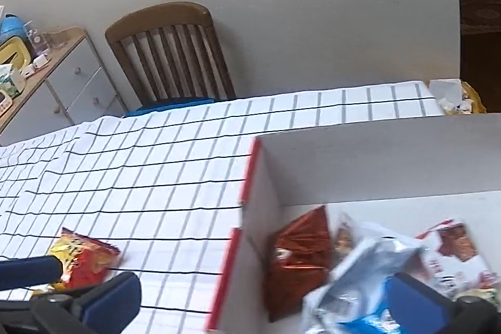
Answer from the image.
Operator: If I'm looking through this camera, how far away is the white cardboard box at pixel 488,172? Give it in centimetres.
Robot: 36.5 centimetres.
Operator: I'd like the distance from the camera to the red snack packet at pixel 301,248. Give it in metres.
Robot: 0.345 metres.
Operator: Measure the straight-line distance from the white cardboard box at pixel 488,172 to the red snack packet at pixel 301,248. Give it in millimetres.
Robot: 215 millimetres.
